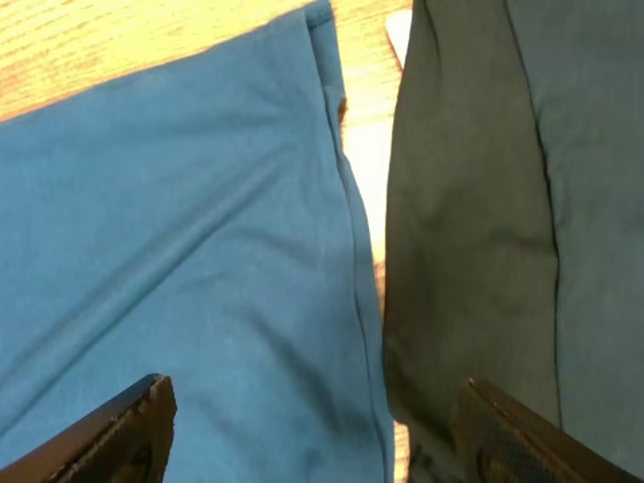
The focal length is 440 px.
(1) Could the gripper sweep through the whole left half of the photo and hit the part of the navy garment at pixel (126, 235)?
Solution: yes
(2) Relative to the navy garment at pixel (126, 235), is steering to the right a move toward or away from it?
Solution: away from
